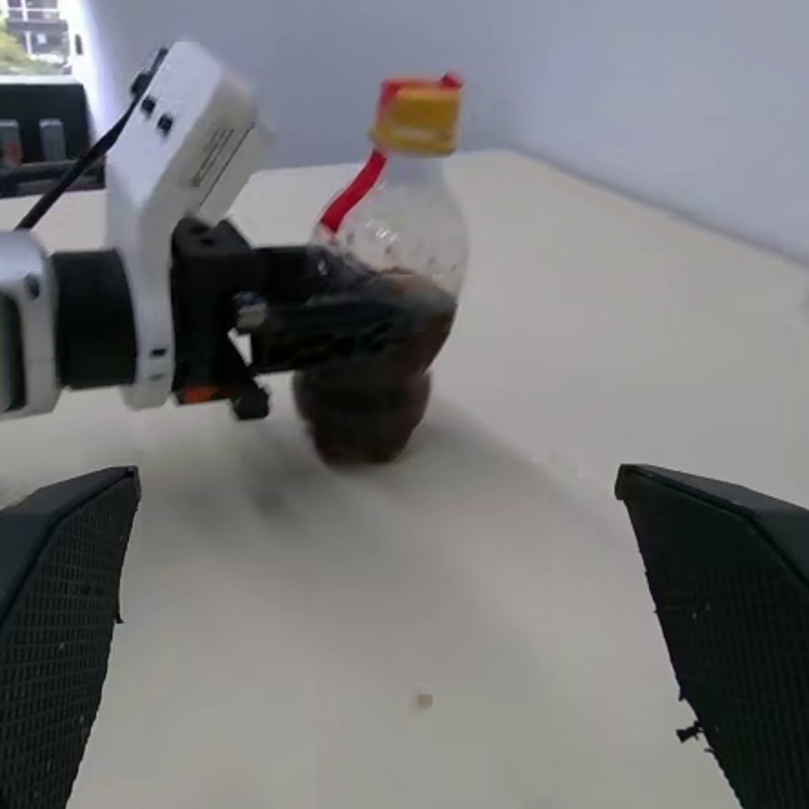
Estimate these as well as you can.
Is the measured width of the yellow cap at pixel (419, 109) above 1.6 cm? Yes or no?

Yes.

Imagine sliding the bottle at pixel (395, 220) to where the yellow cap at pixel (419, 109) is: how far left/right, up/down and forward/back does it go, by the camera's axes?

0.6 cm to the right, then 3.3 cm up, then 2.1 cm back.

